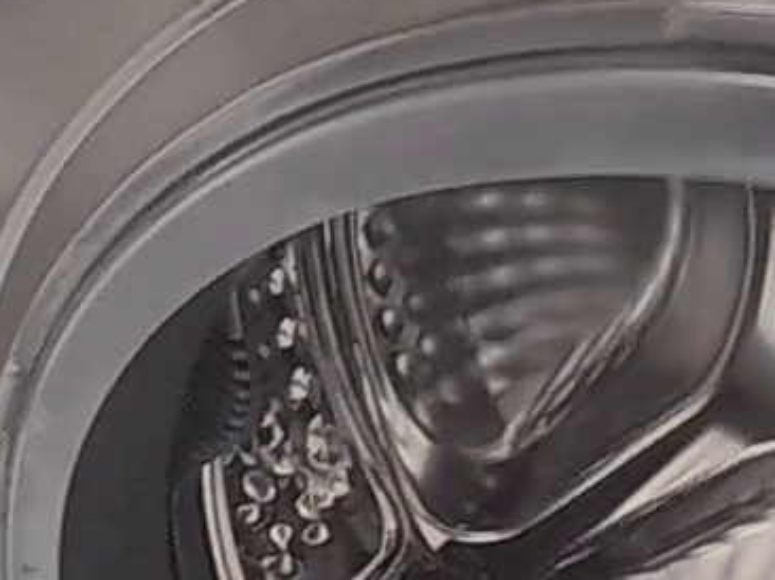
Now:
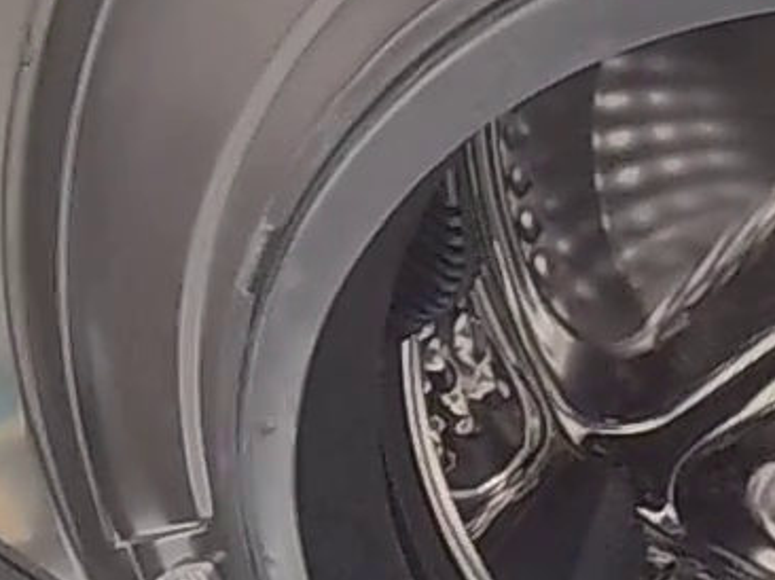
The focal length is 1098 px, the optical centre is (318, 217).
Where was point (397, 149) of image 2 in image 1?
[131, 295]
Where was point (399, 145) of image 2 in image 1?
[132, 291]
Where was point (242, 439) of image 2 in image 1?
[7, 573]
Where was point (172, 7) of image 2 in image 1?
out of view
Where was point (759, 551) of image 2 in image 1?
out of view
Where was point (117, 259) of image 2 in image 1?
out of view
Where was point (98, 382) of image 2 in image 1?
out of view
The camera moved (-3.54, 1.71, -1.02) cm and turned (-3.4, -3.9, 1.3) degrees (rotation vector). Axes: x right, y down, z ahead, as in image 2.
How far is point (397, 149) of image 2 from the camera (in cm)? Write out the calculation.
Same point in image 1: (131, 295)
Lens distortion: small
With the camera's turn undone = (131, 295) rotated by (3.4, 3.9, -1.3) degrees = (209, 233)
Shift in x = 209 - 397 = -188 px
Pixels from centre = 209 - 318 = -109 px
Depth = (focal length * move right - pixels from centre * move ahead) / shift = (1098 * (-3.54) - (-109) * (-1.02)) / (-188) = (-3886.92 - 111.18) / (-188) = -3998.1 / (-188) = 21.3 cm
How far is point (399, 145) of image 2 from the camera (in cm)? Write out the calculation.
Same point in image 1: (132, 291)
Lens distortion: small
With the camera's turn undone = (132, 291) rotated by (3.4, 3.9, -1.3) degrees = (209, 229)
Shift in x = 209 - 399 = -190 px
Pixels from centre = 209 - 318 = -109 px
Depth = (focal length * move right - pixels from centre * move ahead) / shift = (1098 * (-3.54) - (-109) * (-1.02)) / (-190) = (-3886.92 - 111.18) / (-190) = -3998.1 / (-190) = 21.0 cm
